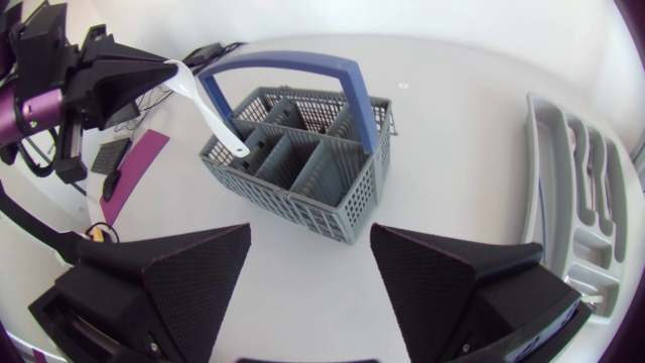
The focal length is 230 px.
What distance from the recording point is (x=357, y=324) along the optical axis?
0.724 ft

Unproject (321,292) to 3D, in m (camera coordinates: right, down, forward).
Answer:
(0.011, 0.153, 0.256)

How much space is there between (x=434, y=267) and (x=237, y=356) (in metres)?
0.312

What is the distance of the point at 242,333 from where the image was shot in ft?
0.801

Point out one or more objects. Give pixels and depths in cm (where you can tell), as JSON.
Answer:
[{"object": "arched blue handle", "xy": [281, 62], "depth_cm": 17.0}, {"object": "slim white plastic utensil", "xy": [214, 120]}]

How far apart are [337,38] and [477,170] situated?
594 mm

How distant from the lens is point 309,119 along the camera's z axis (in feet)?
1.137

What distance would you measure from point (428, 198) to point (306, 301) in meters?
0.212

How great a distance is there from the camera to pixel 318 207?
198 mm

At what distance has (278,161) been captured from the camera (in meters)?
0.273

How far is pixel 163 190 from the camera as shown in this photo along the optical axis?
1.527 feet

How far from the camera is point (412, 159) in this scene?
1.077ft

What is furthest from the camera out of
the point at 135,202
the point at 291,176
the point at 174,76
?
the point at 135,202

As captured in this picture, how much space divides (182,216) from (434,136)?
1.599 ft

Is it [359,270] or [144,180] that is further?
[144,180]

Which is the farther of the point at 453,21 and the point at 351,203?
the point at 453,21

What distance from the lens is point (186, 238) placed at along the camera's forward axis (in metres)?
0.070

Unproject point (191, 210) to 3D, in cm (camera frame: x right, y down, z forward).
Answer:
(-23.7, 7.9, 39.9)
